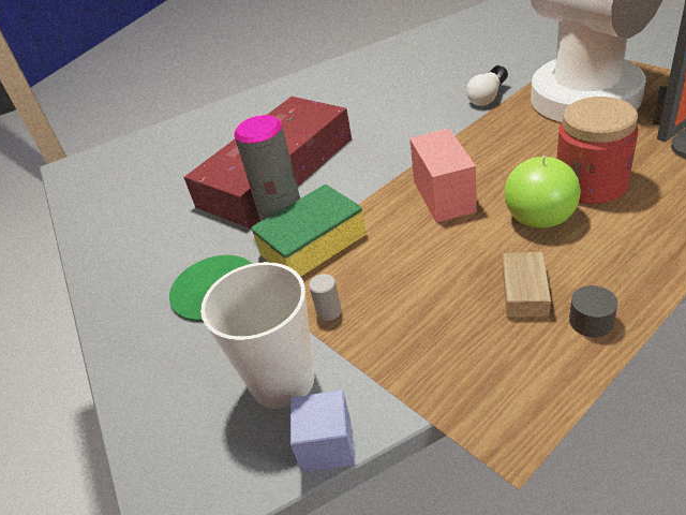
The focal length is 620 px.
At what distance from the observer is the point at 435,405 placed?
53.5 centimetres

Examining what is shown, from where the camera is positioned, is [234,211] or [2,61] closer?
[234,211]

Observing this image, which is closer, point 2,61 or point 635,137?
point 635,137

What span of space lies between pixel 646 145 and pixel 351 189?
363 mm

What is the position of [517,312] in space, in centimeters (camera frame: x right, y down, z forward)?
(16.4, 5.2, 58.8)

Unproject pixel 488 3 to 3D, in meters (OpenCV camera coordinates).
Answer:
(0.268, -0.468, 1.154)

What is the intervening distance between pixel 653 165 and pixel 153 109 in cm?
218.6

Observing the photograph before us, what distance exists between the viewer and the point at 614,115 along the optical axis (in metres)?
0.65

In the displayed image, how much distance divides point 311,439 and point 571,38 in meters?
0.59

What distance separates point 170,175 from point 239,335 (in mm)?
399

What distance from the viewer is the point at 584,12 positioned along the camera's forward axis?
73.0cm

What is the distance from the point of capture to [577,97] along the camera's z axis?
0.80m

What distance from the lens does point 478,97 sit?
864mm

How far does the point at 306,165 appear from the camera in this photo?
2.658 feet

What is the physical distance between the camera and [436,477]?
3.877 feet

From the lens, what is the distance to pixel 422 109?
906mm
